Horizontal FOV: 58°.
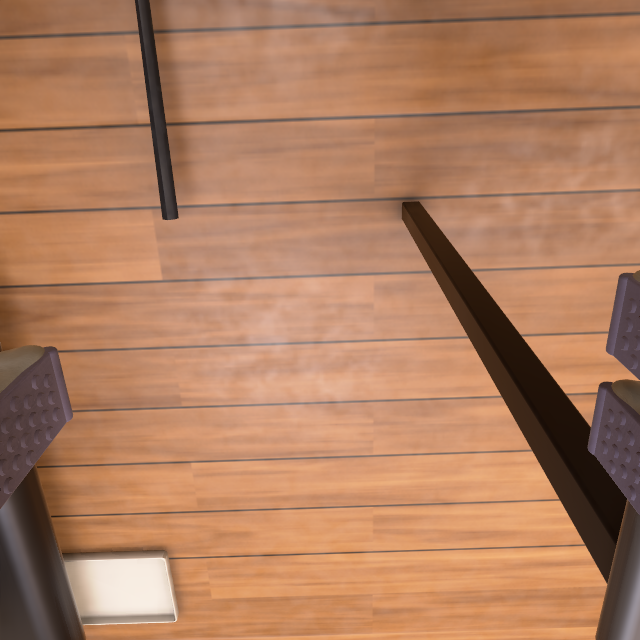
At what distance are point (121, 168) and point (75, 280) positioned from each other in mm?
219

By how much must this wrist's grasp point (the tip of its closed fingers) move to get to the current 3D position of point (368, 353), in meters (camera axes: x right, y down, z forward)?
(0.087, 0.050, 0.938)

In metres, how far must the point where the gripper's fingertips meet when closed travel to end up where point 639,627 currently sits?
0.213

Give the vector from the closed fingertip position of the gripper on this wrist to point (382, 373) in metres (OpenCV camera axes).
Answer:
(0.115, 0.089, 0.956)

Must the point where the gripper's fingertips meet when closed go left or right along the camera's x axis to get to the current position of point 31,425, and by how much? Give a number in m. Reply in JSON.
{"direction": "left", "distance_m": 0.061}

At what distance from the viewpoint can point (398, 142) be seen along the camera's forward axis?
0.915m

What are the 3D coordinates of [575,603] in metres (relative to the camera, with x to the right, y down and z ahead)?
(0.595, 0.660, 1.339)

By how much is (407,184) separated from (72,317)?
2.079 feet

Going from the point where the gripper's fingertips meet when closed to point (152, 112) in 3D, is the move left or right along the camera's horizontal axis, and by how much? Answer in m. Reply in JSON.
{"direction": "left", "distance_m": 0.239}

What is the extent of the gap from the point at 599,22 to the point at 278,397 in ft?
2.652

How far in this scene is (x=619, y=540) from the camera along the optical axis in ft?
0.798

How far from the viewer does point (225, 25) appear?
84.5 centimetres

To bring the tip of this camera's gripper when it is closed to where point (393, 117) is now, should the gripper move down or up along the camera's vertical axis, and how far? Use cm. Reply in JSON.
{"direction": "up", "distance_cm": 32.9}

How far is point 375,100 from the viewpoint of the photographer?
0.889 metres

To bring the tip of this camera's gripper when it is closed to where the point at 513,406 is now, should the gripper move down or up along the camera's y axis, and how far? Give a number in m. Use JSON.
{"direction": "down", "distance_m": 0.051}

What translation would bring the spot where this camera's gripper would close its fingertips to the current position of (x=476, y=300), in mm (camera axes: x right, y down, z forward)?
(148, -31, 424)

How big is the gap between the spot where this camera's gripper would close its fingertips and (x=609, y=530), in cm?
22.7

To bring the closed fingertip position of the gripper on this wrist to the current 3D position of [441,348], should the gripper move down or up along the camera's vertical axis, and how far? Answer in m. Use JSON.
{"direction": "down", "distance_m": 0.041}

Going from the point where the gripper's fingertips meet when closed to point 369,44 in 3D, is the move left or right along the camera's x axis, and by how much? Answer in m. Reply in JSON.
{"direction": "right", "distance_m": 0.071}

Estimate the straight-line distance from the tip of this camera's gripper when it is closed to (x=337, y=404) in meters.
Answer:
0.995
